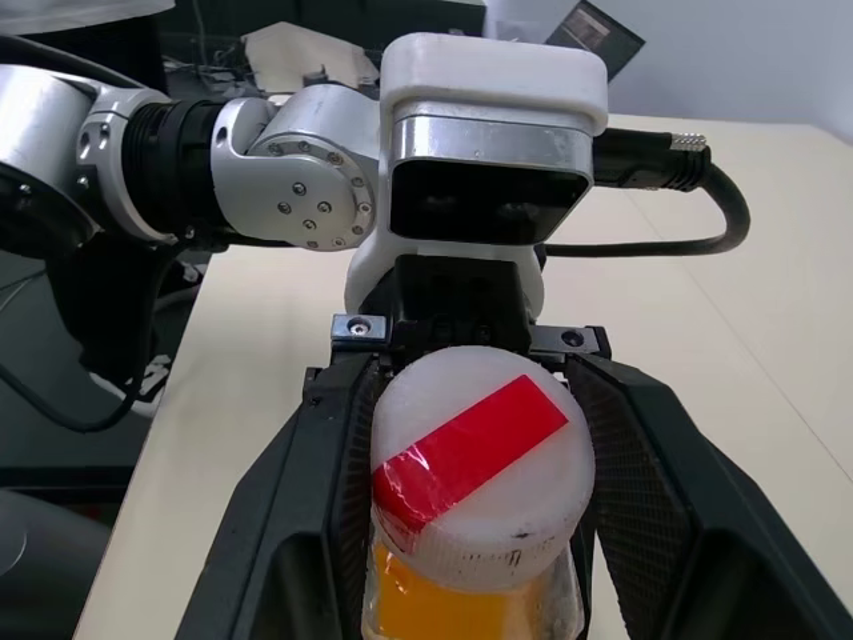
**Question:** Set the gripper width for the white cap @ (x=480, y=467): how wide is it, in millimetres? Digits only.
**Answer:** 35

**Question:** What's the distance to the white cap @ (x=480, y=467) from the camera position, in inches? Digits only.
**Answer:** 3.2

